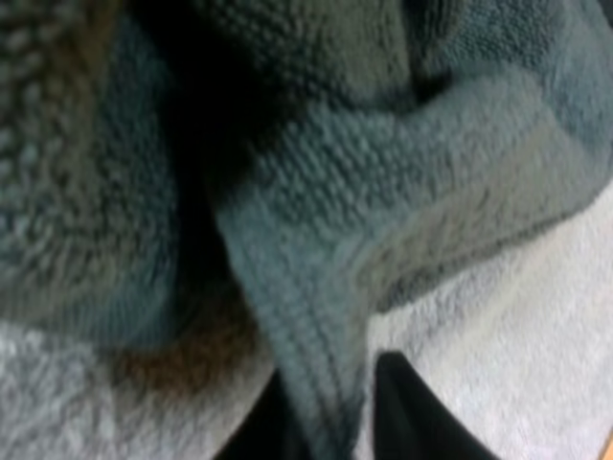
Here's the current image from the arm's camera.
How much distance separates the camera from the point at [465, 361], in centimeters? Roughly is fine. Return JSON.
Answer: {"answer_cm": 20}
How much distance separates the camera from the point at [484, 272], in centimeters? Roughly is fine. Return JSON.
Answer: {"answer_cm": 21}
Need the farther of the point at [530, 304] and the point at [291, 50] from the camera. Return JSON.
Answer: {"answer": "point at [530, 304]"}
